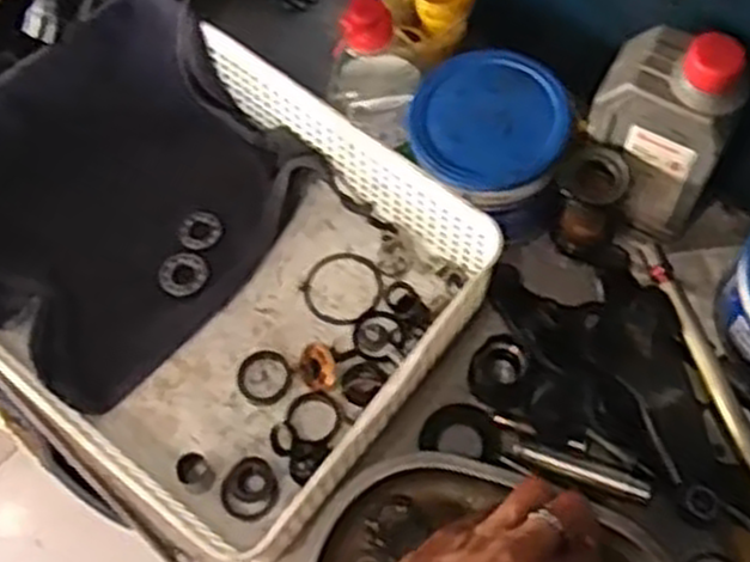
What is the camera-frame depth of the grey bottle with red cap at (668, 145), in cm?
59.3
